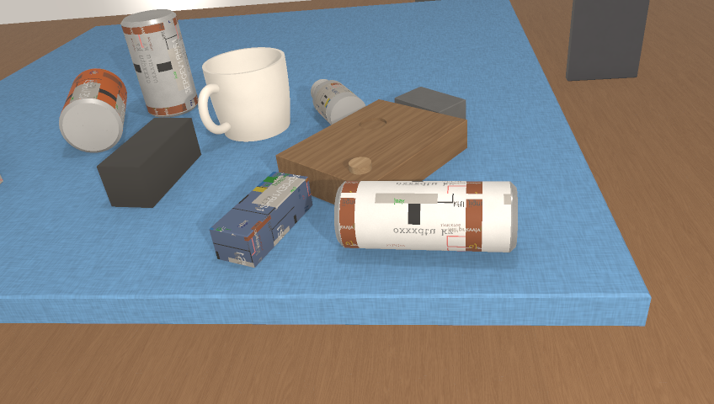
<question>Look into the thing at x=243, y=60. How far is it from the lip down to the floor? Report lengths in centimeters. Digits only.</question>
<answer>7</answer>
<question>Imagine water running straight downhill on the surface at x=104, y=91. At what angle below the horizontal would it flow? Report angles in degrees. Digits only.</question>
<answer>38</answer>
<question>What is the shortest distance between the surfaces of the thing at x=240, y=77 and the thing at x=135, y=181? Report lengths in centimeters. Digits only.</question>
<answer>1</answer>
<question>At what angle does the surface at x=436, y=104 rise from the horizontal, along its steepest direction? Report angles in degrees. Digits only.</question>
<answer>0</answer>
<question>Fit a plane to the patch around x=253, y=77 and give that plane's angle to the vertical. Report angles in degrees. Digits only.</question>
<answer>0</answer>
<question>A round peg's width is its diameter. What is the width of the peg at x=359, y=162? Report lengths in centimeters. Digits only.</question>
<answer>2</answer>
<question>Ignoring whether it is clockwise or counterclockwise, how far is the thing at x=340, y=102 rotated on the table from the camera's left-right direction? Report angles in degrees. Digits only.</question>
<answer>68</answer>
